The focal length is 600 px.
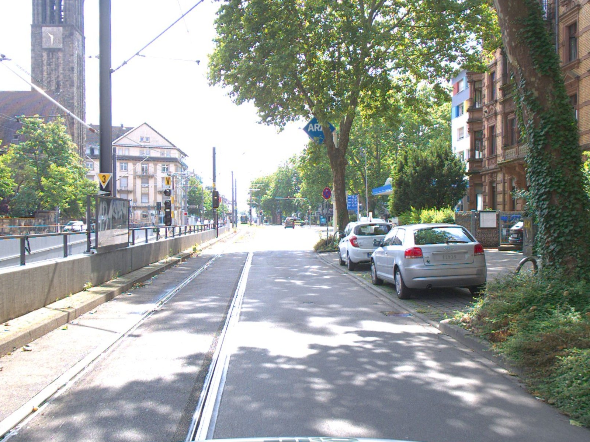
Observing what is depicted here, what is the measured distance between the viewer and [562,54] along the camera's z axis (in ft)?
27.0

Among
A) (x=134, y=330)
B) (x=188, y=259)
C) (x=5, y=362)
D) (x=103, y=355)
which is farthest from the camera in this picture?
(x=188, y=259)

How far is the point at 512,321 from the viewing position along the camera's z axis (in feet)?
23.3

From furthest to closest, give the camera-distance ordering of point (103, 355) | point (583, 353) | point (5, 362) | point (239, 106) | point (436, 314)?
1. point (239, 106)
2. point (436, 314)
3. point (103, 355)
4. point (5, 362)
5. point (583, 353)

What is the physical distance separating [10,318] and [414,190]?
34.5 m

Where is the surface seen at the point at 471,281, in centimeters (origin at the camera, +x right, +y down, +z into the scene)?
(338, 111, 1155)

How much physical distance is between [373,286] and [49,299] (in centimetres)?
748

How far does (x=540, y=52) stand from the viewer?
26.2 feet

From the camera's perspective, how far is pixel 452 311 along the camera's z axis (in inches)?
396

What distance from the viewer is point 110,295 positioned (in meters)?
11.4

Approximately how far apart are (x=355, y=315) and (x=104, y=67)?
27.8 feet

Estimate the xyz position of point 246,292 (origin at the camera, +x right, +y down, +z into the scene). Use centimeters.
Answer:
(-104, 146, 1272)

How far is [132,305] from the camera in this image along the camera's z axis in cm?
1077

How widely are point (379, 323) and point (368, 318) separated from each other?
60cm

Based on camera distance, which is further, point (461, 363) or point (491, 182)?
point (491, 182)

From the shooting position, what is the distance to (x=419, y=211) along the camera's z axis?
38080 millimetres

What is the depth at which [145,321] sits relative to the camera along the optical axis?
29.5 feet

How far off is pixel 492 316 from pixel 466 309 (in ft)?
5.72

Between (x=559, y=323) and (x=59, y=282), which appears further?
(x=59, y=282)

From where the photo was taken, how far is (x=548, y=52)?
296 inches

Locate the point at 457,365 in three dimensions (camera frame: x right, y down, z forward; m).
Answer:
(1.73, 1.47, 6.40)

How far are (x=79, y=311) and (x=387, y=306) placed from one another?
17.7ft

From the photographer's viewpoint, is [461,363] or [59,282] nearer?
[461,363]
